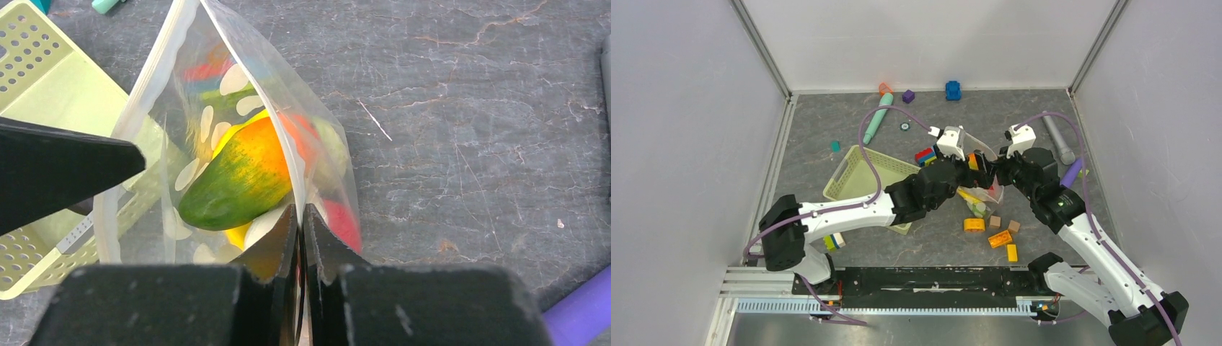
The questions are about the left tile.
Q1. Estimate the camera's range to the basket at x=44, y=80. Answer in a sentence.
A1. I'd say 436mm.

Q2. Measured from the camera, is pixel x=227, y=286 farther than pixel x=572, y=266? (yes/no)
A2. No

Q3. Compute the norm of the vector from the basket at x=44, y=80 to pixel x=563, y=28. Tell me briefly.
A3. About 702mm.

